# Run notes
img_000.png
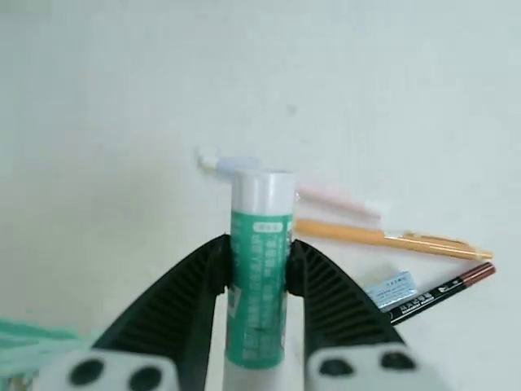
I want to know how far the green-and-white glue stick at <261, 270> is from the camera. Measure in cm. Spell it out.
Thirteen centimetres.
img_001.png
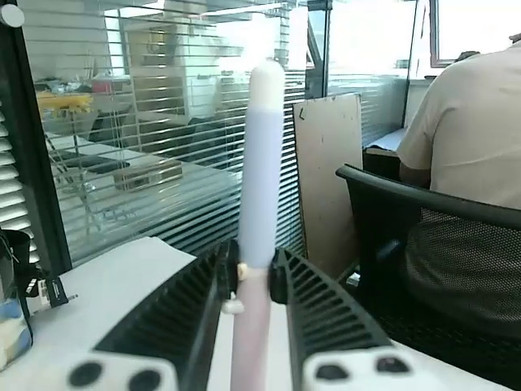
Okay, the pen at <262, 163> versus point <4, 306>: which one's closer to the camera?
The pen at <262, 163>.
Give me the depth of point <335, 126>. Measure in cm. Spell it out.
One hundred forty-two centimetres.
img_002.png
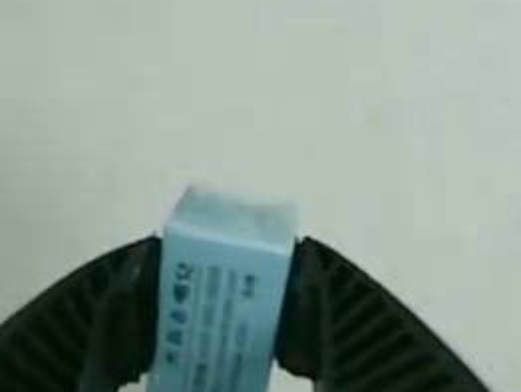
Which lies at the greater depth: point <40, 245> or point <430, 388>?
Point <40, 245>.
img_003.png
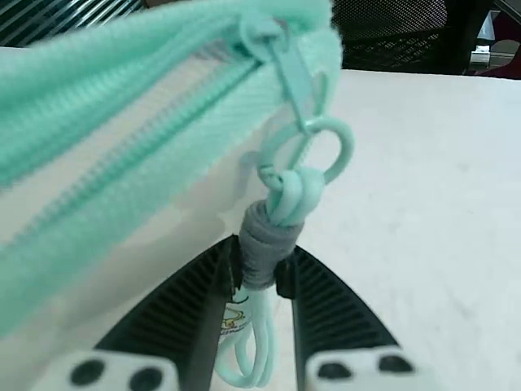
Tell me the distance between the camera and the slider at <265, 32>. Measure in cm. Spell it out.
Ten centimetres.
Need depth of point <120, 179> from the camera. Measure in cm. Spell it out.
Ten centimetres.
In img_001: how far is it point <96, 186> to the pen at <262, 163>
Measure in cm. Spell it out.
Seventy-six centimetres.
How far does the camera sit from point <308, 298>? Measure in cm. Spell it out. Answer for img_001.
Eleven centimetres.
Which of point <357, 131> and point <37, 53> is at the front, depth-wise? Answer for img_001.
Point <37, 53>.
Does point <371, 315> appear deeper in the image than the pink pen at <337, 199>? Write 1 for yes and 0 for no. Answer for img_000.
0
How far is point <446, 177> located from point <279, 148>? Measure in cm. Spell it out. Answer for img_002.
Six centimetres.
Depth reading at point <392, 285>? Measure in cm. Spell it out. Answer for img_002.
Thirty-three centimetres.
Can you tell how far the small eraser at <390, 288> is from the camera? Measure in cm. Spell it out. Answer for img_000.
Twenty-six centimetres.
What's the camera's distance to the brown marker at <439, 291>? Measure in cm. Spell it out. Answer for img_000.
Twenty-six centimetres.
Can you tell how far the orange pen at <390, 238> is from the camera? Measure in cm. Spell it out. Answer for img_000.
Twenty-seven centimetres.
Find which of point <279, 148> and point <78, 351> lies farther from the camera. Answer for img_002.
Point <279, 148>.
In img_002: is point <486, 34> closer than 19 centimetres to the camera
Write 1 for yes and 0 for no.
0
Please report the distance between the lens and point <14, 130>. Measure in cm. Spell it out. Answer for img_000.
Thirty centimetres.
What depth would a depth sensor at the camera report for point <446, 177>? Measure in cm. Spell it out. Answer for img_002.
Thirty-three centimetres.
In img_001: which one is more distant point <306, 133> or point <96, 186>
Point <306, 133>.
